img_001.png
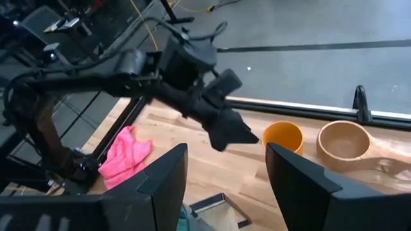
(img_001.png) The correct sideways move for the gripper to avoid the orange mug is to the left.
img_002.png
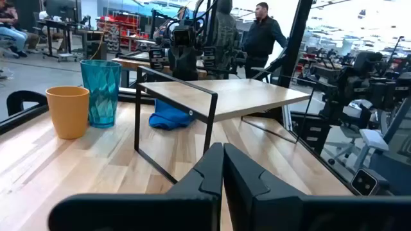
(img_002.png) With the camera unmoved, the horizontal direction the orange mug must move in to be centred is right.
